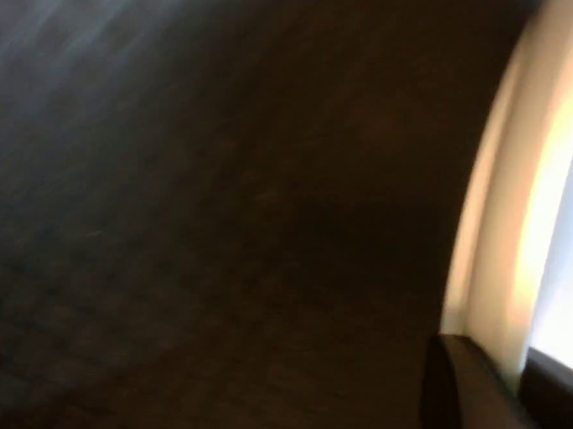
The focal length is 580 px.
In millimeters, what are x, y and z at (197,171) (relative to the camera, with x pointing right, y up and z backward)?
(-19, 9, -126)

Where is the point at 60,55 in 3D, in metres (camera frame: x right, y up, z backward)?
(-0.040, 0.028, -0.104)

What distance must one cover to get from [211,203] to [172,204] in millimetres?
10

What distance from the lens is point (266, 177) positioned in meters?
0.139

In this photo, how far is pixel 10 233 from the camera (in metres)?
0.105

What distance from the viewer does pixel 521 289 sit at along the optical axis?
9.7 centimetres

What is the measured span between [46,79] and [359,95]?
0.254 feet

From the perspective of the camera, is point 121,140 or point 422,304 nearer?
point 121,140

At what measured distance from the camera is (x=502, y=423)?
8.3cm

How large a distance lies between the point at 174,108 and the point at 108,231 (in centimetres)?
2.9

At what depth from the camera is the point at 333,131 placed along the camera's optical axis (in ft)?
0.484

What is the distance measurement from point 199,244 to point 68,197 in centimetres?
3.2

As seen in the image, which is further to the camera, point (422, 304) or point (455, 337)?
point (422, 304)

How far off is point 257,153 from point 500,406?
0.247 feet

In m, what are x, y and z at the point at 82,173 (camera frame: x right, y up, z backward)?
(-0.039, 0.008, -0.111)

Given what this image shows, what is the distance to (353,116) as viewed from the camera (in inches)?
5.93

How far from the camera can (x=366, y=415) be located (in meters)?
0.177

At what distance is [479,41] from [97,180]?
0.118 metres

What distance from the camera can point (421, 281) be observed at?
0.591ft

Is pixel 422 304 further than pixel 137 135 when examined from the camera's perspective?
Yes

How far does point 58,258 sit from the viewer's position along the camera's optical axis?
11.1 cm
